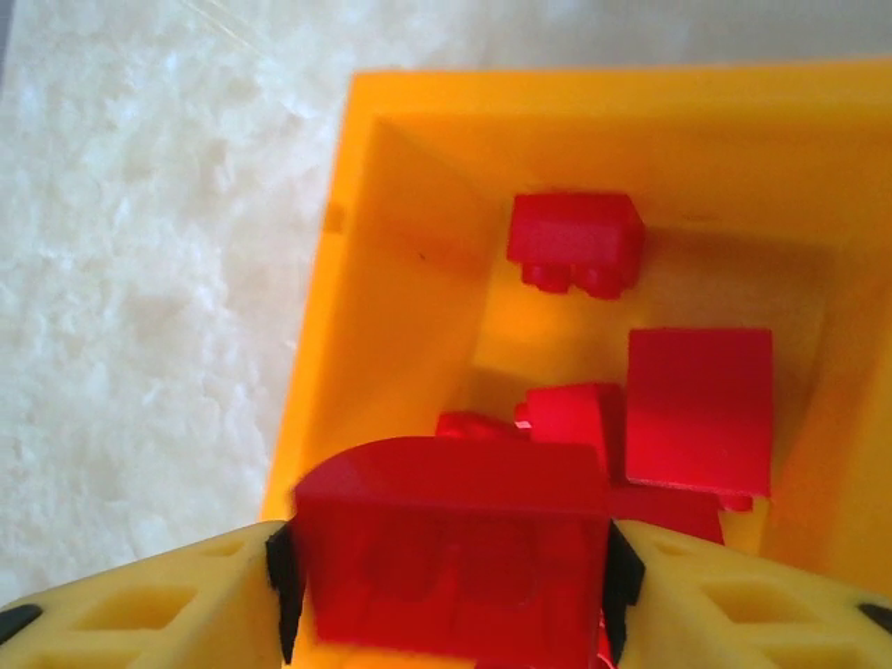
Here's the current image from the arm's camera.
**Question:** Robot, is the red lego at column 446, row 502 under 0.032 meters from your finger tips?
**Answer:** Yes.

